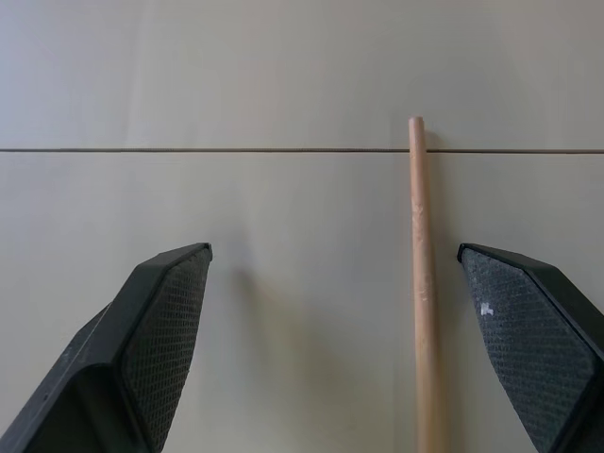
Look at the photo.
How far away from the viewer does the point at (158, 307) sit?
The point at (158, 307) sits about 2.7 in away.
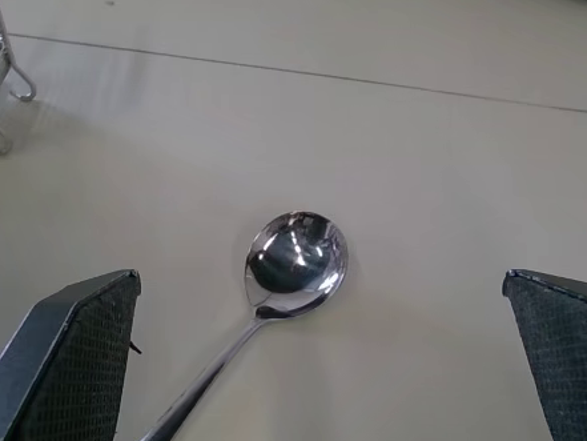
How far away from the viewer does the point at (68, 425) sit?
The point at (68, 425) sits about 2.5 in away.
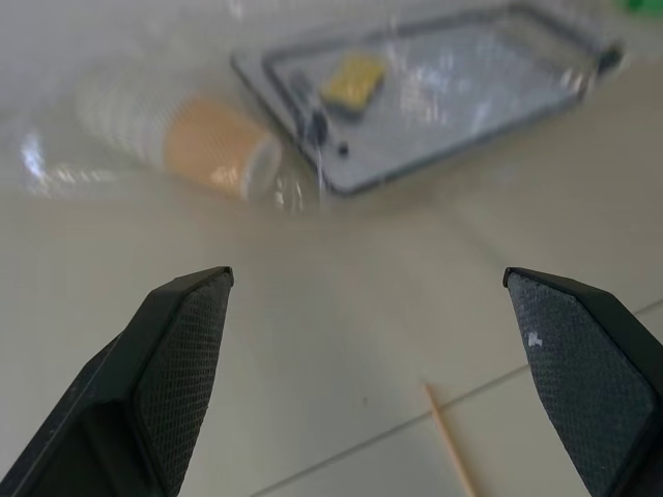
How far away from the viewer does the point at (145, 106) sit?
The point at (145, 106) sits about 12.0 in away.
